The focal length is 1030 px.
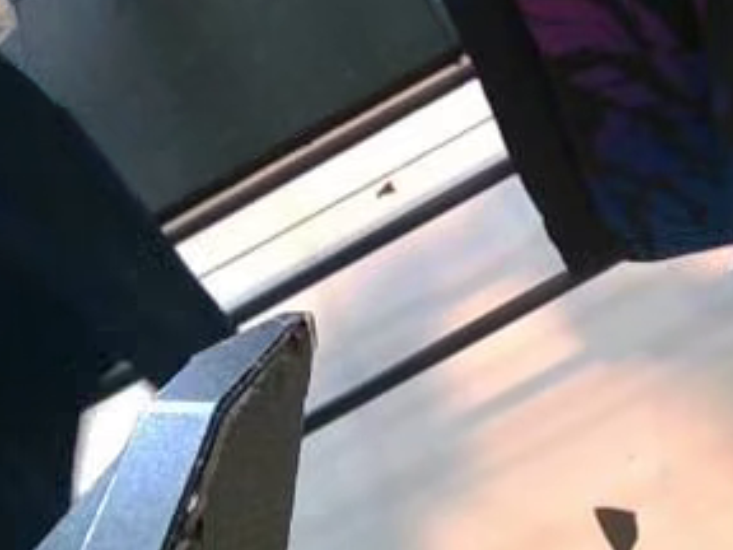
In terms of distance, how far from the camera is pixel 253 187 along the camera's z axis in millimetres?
1025

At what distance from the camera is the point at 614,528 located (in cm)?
74.2

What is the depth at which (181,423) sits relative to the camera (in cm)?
8.9

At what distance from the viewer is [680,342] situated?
78.3cm

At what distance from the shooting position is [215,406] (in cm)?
9.0

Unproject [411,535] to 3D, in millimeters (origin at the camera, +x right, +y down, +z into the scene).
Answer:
(37, 200, 810)

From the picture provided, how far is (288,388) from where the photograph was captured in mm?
105

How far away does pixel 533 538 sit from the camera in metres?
0.768

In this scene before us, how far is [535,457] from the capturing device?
0.799 meters

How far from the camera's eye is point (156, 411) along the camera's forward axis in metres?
0.091
